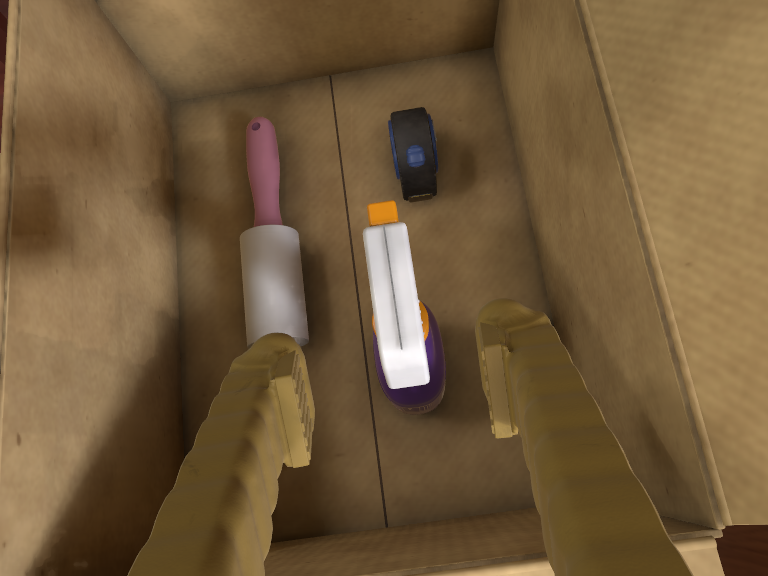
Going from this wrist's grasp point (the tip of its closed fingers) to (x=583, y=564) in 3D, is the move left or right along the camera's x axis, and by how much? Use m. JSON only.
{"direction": "right", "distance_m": 0.027}

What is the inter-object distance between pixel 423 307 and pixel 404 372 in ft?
0.161

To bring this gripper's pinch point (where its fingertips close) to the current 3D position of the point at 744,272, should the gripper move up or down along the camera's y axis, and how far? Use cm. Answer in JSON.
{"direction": "up", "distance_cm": 3.8}

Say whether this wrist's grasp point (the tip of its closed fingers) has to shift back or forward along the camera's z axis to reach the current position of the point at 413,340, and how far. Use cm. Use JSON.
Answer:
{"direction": "forward", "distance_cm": 7.7}

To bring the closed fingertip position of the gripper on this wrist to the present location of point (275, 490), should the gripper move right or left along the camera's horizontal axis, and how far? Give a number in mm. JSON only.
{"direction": "left", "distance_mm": 34}

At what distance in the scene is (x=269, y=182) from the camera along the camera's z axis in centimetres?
54.9

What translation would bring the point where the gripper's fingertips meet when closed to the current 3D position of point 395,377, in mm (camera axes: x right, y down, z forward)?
(2, 16, 93)

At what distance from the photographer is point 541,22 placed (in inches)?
16.53

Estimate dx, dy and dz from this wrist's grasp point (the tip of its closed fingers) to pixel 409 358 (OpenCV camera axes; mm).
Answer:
(9, 4, 79)

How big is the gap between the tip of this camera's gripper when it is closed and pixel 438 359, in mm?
201

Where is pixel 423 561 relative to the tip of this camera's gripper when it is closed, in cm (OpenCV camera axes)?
(1.5, 10.0, 6.0)

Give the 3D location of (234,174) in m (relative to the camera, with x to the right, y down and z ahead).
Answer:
(-0.146, -0.111, 0.594)

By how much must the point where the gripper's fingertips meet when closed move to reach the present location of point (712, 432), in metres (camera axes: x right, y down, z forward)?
(0.142, 0.033, 0.038)

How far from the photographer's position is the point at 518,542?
31.1 centimetres

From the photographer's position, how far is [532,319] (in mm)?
214

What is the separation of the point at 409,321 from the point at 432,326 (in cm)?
12.5

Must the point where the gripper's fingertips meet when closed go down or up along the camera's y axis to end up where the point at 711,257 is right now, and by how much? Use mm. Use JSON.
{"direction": "up", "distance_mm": 45}

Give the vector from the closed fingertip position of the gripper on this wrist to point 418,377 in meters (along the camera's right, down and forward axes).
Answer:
(0.015, 0.017, 0.096)

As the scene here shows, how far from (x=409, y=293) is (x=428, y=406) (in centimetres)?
17.4

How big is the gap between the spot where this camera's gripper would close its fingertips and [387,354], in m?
0.078
